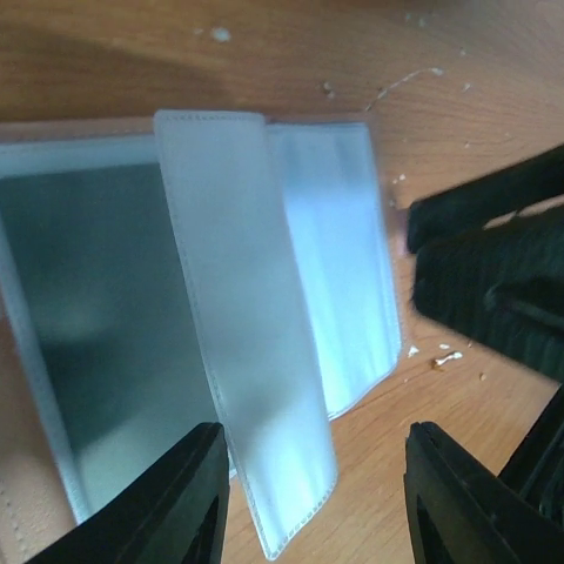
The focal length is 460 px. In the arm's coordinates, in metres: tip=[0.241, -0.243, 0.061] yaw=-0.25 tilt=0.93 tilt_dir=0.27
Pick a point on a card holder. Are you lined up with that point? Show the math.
Card holder: pixel (193, 273)
Spot straight below the gripper: (240, 426)
Gap right in the image ≈ -0.013 m
Gap up in the image ≈ 0.037 m
Image right, in the arm's axes = (cos(yaw), sin(yaw)) = (cos(-0.25), sin(-0.25)) = (0.969, -0.247)
Image up, in the arm's axes = (-sin(yaw), cos(yaw)) = (0.247, 0.969)
Move = gap right × image right + gap up × image up = -0.013 × (0.969, -0.247) + 0.037 × (0.247, 0.969) = (-0.003, 0.039) m
Goal = tip + move = (0.241, -0.243) + (-0.003, 0.039) = (0.238, -0.204) m
Length of the move = √((-0.003)² + 0.039²) = 0.039 m
Lined up (within 0.02 m)? 0.039 ≥ 0.02, so no
